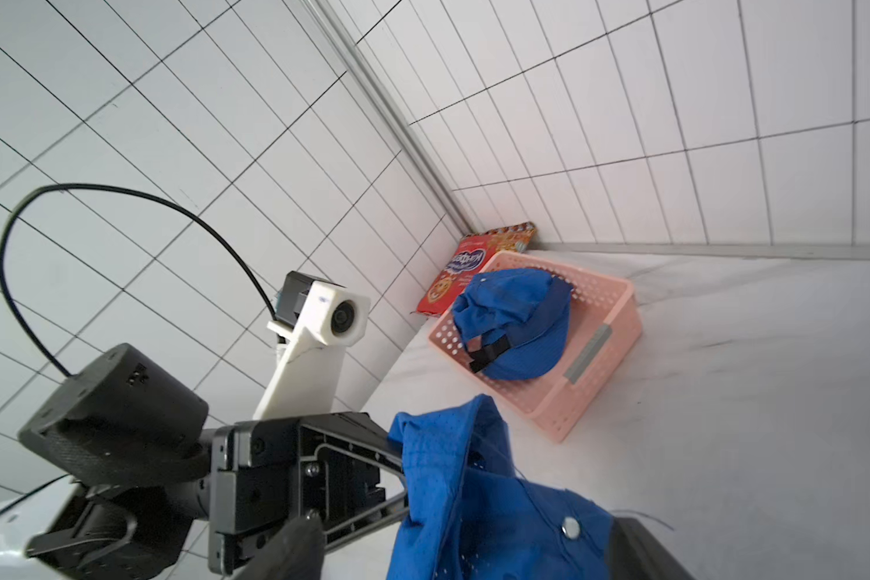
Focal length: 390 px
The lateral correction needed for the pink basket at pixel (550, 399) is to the right.
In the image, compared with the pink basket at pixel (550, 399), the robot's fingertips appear lower.
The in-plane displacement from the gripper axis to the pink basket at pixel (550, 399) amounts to 3.9 inches to the right and 7.7 inches down.
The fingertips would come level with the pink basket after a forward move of 12.0 inches.
